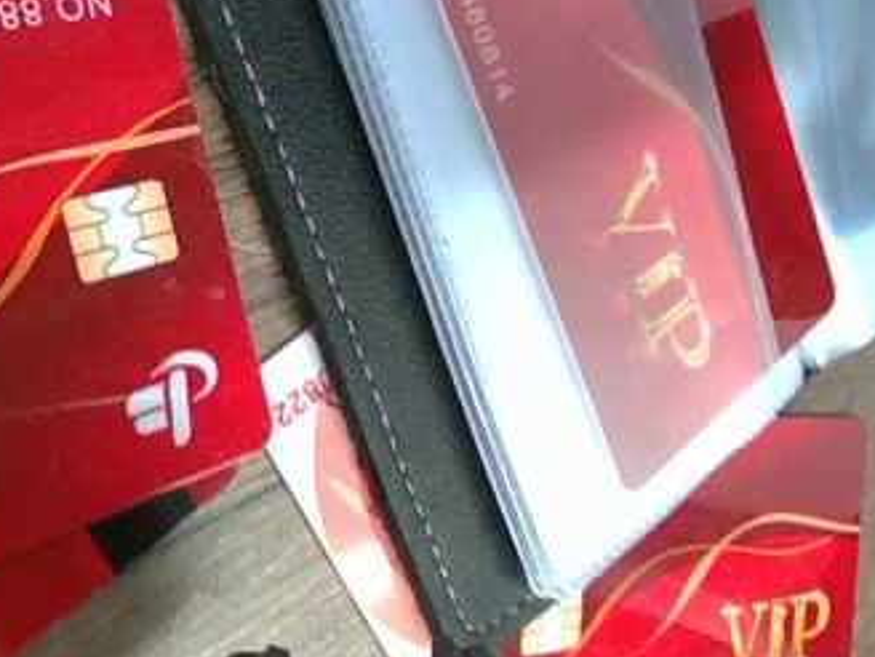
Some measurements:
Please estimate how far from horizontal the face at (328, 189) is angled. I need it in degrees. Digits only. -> 5
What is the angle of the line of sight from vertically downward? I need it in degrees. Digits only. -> 38
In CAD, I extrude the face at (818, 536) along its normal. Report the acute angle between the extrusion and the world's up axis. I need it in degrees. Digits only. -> 1
